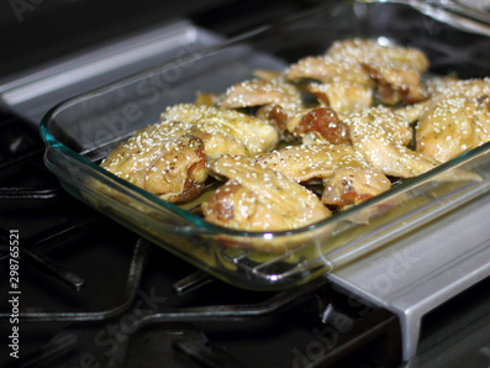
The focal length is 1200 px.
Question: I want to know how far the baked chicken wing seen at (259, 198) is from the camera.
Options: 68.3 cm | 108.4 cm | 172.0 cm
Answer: 68.3 cm

